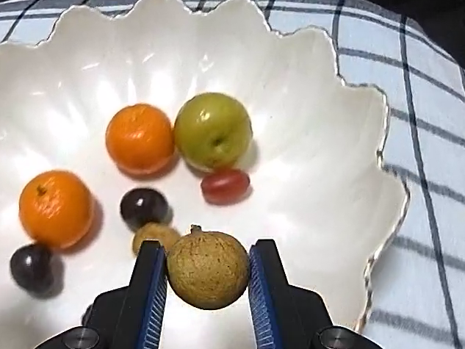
1. To reach the white scalloped bowl at (42,104), which way would the green fruit at (214,131) need to slide across the image, right or left?
left
2. Would the robot find the green fruit at (214,131) too wide for its fingers, which open to 11cm?
no
